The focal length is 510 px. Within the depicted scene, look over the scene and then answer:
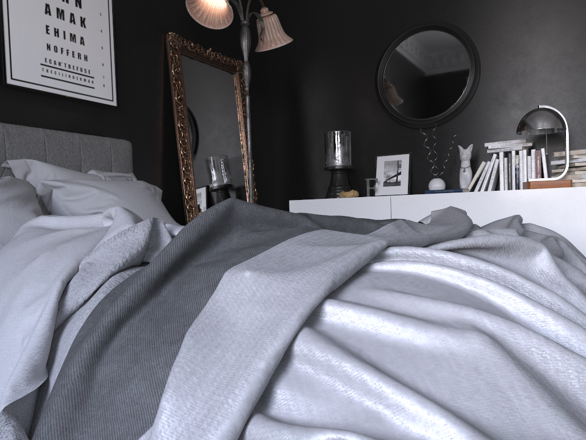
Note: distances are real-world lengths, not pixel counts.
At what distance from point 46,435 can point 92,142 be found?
2.62m

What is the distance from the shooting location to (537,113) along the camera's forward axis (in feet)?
11.4

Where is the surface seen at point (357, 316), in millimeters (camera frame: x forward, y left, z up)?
(790, -100, -134)

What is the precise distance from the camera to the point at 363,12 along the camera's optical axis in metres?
4.74

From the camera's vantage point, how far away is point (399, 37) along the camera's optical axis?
4.53 meters

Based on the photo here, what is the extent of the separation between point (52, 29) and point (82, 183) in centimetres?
112

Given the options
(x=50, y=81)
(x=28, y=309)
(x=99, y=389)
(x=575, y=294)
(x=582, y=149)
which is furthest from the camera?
(x=582, y=149)

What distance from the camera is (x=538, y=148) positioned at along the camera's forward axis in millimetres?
4086

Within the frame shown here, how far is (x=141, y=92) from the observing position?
3.68 m

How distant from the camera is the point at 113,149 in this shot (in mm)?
3239

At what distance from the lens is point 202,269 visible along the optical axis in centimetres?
101

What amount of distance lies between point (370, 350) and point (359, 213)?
3458 mm

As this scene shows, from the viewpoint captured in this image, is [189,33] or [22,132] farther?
[189,33]

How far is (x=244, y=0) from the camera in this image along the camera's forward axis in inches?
191

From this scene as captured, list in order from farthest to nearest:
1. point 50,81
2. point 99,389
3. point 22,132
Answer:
point 50,81, point 22,132, point 99,389

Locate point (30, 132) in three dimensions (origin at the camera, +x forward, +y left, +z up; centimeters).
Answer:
(276, 143, 53)

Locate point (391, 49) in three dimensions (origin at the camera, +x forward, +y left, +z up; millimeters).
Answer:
(4584, -887, 1630)

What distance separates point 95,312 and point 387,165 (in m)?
3.95

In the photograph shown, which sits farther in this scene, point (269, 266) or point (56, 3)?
point (56, 3)

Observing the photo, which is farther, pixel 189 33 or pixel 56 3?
pixel 189 33

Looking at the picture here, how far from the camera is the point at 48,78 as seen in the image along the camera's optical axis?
2.97m

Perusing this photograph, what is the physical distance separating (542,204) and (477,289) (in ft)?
9.72

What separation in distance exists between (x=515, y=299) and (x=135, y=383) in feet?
2.14
